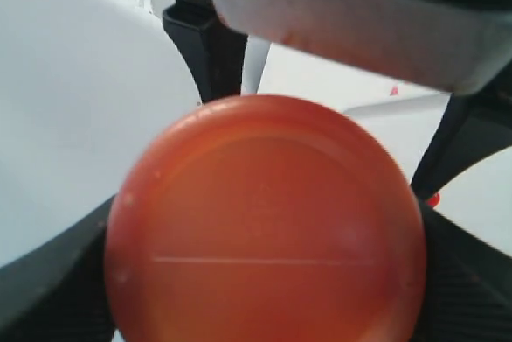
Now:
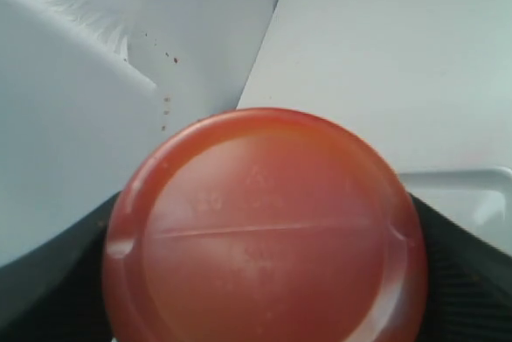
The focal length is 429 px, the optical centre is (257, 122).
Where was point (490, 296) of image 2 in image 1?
on the gripper
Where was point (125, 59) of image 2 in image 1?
[150, 12]
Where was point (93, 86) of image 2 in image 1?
[122, 43]
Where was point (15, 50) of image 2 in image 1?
[41, 15]
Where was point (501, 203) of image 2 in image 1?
out of view
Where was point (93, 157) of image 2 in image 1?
[132, 114]
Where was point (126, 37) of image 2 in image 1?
out of view
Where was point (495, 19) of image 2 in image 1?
out of view
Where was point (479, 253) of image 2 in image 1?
on the gripper
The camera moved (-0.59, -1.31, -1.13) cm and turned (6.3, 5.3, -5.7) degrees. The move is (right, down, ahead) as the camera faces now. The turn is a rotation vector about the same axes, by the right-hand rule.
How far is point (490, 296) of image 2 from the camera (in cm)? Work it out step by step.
In image 1: it moves with the camera, so can't triangulate
Depth by eye: about 7.2 cm
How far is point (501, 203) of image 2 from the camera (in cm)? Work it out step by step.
In image 1: out of view, so can't triangulate
Depth by eye: about 35.1 cm
